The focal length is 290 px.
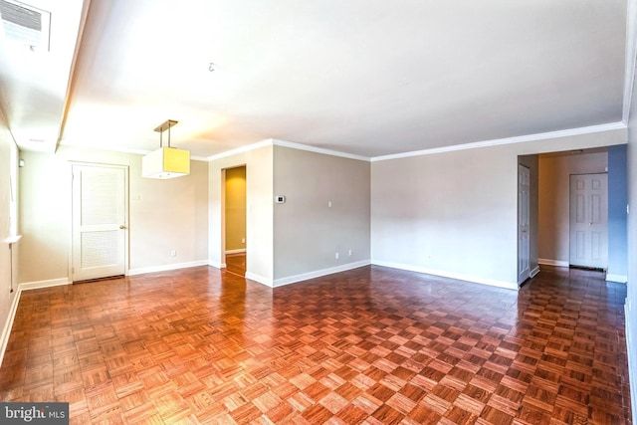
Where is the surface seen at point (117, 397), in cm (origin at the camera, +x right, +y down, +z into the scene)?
(-139, 128, 203)

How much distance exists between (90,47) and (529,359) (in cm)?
414

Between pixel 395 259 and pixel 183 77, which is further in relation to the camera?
pixel 395 259

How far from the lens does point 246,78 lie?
2451 millimetres

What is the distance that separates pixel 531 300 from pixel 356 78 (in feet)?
12.8

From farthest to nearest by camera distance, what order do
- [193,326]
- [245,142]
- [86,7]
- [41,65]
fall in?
1. [245,142]
2. [193,326]
3. [41,65]
4. [86,7]

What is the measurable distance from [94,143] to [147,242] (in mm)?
1969

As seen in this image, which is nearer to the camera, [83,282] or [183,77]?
[183,77]

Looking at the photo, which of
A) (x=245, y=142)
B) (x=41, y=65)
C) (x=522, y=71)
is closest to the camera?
(x=41, y=65)

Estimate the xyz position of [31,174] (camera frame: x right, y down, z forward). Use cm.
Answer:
(-453, -60, 461)

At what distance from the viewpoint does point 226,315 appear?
11.7 ft

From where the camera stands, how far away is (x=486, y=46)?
78.4 inches

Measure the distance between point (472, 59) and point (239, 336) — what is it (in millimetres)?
3182

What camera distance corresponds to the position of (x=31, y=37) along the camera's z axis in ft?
5.17

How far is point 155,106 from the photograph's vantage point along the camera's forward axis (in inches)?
124

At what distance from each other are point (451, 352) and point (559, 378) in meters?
0.76

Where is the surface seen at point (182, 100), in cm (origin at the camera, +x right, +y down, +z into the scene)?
(-137, -113, 294)

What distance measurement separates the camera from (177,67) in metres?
2.26

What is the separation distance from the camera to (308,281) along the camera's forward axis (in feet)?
17.0

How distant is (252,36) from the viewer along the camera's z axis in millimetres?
1859

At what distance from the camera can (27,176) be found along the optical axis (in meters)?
4.57

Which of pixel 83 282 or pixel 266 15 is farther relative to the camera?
pixel 83 282

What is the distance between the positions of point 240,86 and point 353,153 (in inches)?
146
